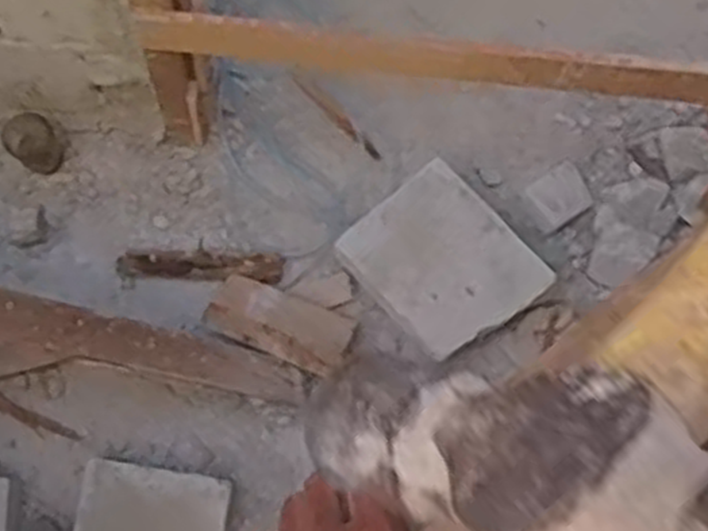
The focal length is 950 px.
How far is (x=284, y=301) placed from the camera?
133.0 centimetres

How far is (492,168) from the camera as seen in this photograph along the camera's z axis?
1.497 metres

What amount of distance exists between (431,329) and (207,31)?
505mm

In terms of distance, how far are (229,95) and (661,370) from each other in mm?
1352

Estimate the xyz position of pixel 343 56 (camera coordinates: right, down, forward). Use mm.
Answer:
(-13, -241, 1121)

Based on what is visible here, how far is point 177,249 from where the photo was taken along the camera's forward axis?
55.88 inches

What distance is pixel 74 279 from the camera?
1407mm

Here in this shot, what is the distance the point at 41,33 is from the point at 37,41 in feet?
0.061

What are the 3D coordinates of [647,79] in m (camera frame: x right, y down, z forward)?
(0.332, -0.210, 1.126)

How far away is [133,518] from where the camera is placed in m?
1.224

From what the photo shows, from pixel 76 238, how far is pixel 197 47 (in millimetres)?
413

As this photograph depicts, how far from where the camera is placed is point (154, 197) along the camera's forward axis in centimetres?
142.9

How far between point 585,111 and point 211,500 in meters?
0.811

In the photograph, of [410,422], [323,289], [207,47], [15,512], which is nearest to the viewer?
[410,422]

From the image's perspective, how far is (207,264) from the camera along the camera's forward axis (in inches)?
54.89

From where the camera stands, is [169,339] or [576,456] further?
[169,339]

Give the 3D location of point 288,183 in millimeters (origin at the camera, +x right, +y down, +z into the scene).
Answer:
(-101, -126, 1471)

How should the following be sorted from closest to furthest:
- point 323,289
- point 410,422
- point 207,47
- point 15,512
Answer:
point 410,422, point 207,47, point 15,512, point 323,289

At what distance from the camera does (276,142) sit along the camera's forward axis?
146.5cm

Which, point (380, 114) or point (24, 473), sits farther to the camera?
point (380, 114)

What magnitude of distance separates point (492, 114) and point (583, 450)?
139.8cm

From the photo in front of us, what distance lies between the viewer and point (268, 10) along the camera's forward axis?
1.531 m

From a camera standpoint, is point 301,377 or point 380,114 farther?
point 380,114
